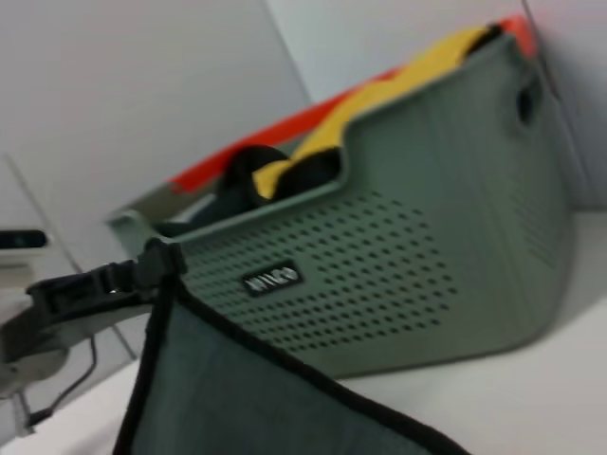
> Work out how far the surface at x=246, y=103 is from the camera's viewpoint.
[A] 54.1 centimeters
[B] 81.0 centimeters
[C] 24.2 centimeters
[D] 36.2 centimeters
[B]
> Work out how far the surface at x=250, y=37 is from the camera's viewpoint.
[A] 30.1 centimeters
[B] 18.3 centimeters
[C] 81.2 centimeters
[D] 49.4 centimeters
[C]
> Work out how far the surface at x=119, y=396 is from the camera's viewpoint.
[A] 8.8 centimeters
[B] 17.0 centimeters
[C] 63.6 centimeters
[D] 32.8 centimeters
[C]
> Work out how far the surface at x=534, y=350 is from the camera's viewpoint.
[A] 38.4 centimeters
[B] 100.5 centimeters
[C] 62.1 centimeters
[A]
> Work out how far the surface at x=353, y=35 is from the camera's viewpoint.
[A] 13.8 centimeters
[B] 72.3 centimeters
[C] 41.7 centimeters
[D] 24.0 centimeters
[B]
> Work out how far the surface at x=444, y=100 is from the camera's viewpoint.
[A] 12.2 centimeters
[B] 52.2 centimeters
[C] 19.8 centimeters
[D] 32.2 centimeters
[D]
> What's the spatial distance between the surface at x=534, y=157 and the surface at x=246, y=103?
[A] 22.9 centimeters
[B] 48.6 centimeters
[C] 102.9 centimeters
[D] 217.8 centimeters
[B]
